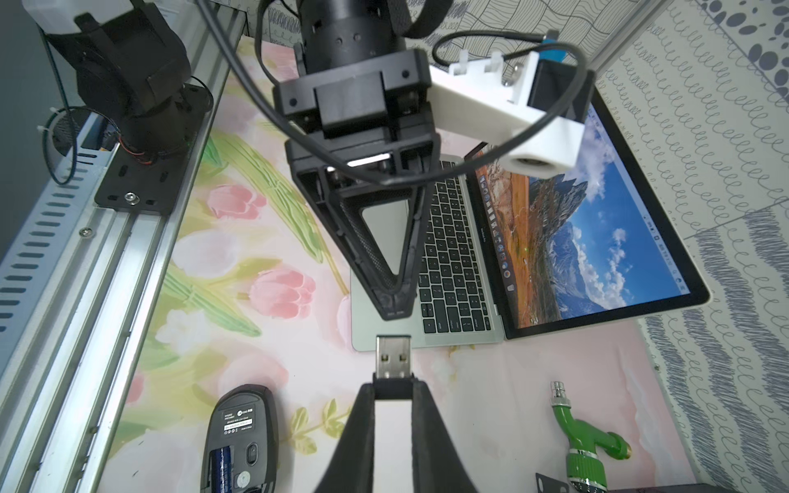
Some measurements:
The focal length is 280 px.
The estimated width of the receiver at 394,357 is 1.2 cm.
In this image, the depth of the receiver at 394,357 is roughly 9.5 cm.
The real-world distance between the receiver at 394,357 and the laptop at 597,247 is approximately 32.4 cm.
